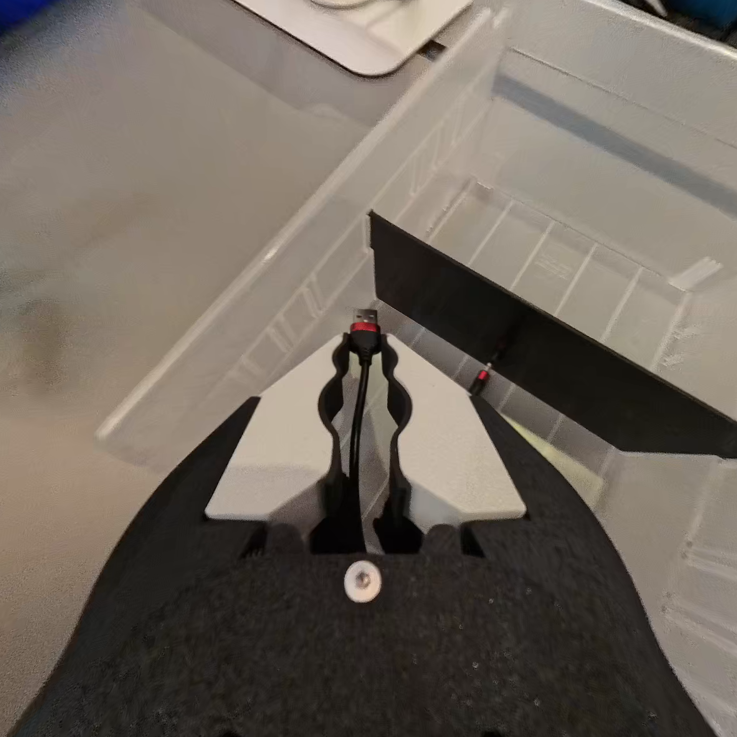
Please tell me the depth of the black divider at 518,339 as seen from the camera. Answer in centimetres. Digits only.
15.9
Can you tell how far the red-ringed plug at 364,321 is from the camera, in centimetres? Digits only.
14.3
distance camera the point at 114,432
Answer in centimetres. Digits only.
9.5
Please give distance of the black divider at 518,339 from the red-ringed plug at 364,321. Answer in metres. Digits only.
0.081
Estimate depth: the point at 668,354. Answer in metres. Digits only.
0.204
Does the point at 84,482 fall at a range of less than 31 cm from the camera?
yes
